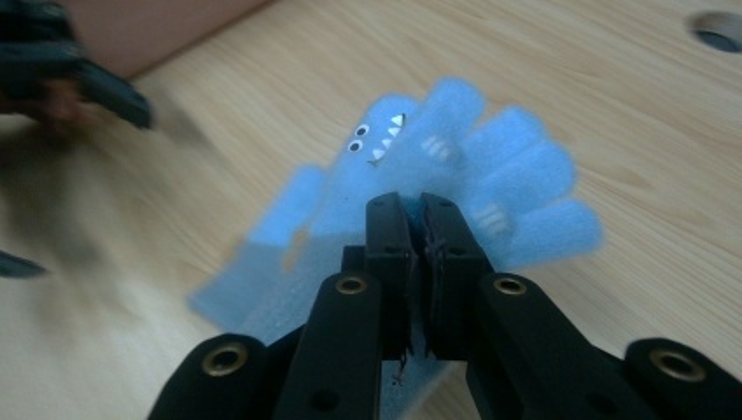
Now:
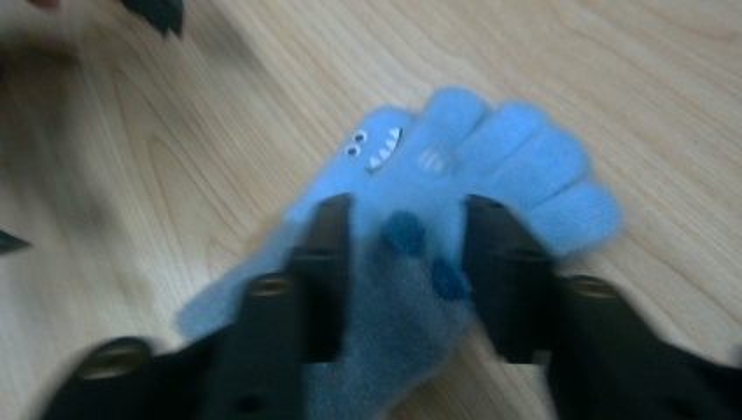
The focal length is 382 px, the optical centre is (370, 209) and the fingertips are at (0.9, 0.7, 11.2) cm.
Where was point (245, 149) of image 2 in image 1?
[206, 202]
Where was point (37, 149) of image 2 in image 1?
[44, 213]
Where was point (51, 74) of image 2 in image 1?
[52, 161]
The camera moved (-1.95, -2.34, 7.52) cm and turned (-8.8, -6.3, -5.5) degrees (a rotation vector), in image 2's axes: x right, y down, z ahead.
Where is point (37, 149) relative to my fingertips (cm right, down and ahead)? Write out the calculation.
In image 1: (44, 213)
Lens distortion: small
Corrected for the turn = (44, 213) rotated by (8.8, 6.3, 5.5) degrees = (110, 129)
Parallax in x = 110 - 37 = 73 px
Pixels from centre = 110 - 370 = -260 px
Depth = (focal length * move right - pixels from centre * move ahead) / parallax = (382 * (-1.95) - (-260) * 7.52) / 73 = (-744.9 - (-1955.2)) / 73 = 1210.3 / 73 = 16.6 cm
Right of the camera: about -14.6 cm
Down from the camera: about -2.7 cm
Offset = (right, down, depth) - fingertips = (-14.6, -2.7, 16.6) - (0.9, 0.7, 11.2) = (-15.5, -3.4, 5.4) cm
Is that point where the fingertips would close? no
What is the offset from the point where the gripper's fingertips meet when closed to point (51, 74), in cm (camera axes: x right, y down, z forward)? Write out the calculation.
In image 1: (52, 161)
Lens distortion: small
Corrected for the turn = (52, 161) rotated by (8.8, 6.3, 5.5) degrees = (116, 79)
Parallax in x = 116 - 51 = 65 px
Pixels from centre = 116 - 370 = -254 px
Depth = (focal length * move right - pixels from centre * move ahead) / parallax = (382 * (-1.95) - (-254) * 7.52) / 65 = (-744.9 - (-1910.08)) / 65 = 1165.18 / 65 = 17.9 cm
Right of the camera: about -15.1 cm
Down from the camera: about -6.4 cm
Offset = (right, down, depth) - fingertips = (-15.1, -6.4, 17.9) - (0.9, 0.7, 11.2) = (-16.0, -7.1, 6.7) cm
Is that point where the fingertips would close? no
